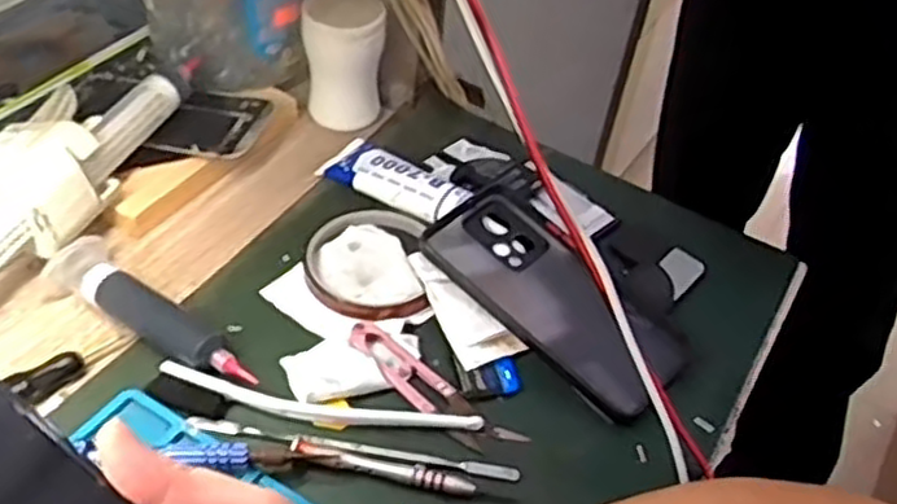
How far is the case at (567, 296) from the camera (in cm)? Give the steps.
Edge pixels: (434, 222), (647, 407)
Real size ≈ 16.7 cm
Apparent size = √((647 − 434)² + (407 − 222)²) = 282 px
Focal length ≈ 850 px
Depth = focal length × real size ÷ apparent size = 850 × 16.7 ÷ 282 = 50.3 cm
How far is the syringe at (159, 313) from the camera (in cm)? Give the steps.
Edge pixels: (59, 251), (259, 382)
Real size ≈ 13.0 cm
Apparent size = √((259 − 59)² + (382 − 251)²) = 239 px
Depth = focal length × real size ÷ apparent size = 850 × 13.0 ÷ 239 = 46.2 cm
